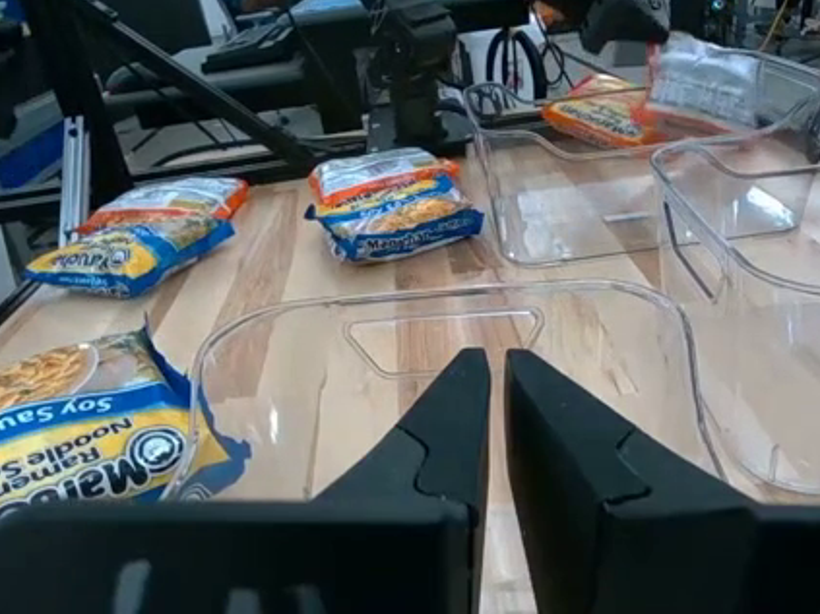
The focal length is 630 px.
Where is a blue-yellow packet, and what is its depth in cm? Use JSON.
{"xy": [121, 258], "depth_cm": 54.8}
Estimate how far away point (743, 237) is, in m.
0.484
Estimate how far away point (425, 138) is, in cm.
73.6
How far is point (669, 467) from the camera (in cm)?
6.5
